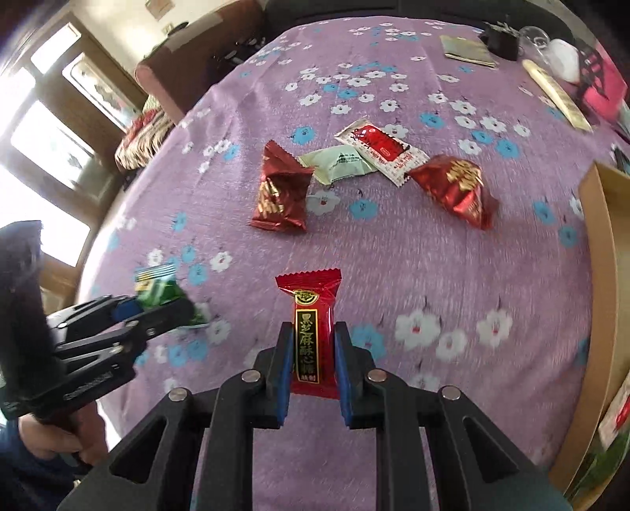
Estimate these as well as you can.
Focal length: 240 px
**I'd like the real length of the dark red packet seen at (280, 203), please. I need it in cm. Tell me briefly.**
It measures roughly 5.6 centimeters.

